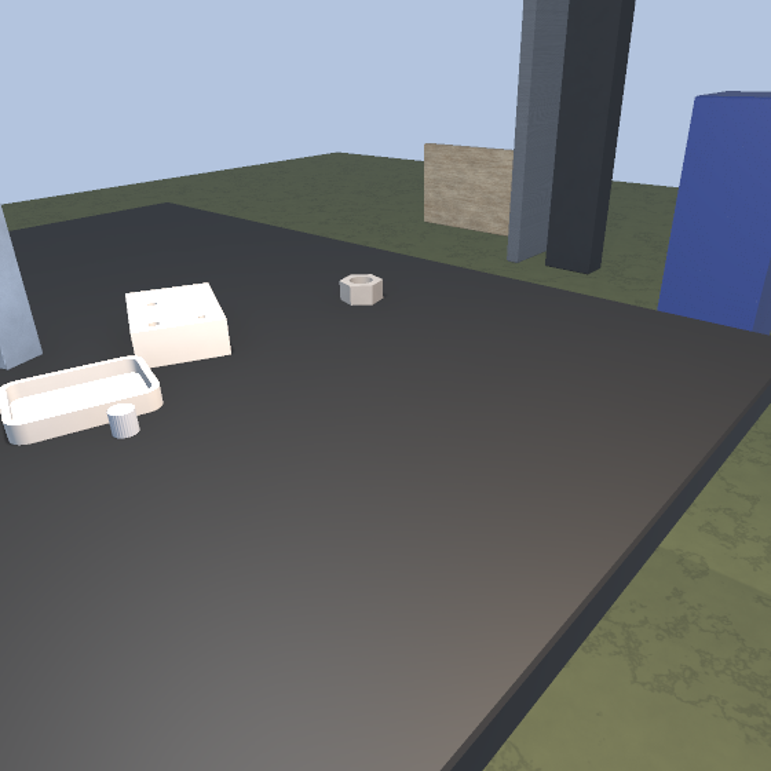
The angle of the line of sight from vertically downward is 63 degrees.
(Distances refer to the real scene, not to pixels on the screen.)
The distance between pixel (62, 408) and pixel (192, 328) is 11.7 cm.
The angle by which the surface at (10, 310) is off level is 90 degrees.
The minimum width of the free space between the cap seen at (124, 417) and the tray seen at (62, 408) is 1.0 cm.
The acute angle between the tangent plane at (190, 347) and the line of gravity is 0 degrees.
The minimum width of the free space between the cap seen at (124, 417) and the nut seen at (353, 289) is 27.4 cm.
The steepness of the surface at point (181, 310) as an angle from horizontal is 0 degrees.
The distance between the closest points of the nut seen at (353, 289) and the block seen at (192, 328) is 12.9 cm.
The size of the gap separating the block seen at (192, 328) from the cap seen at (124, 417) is 9.3 cm.
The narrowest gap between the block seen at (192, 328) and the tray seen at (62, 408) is 0.6 cm.
